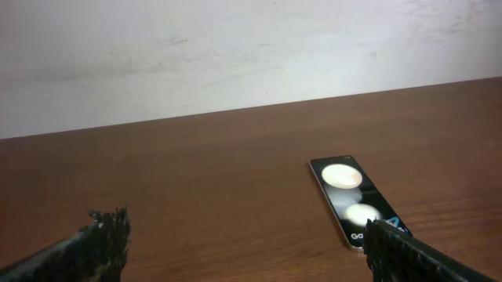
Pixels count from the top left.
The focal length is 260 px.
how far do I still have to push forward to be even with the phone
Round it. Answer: 0.18 metres
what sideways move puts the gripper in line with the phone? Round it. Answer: Right 0.14 metres
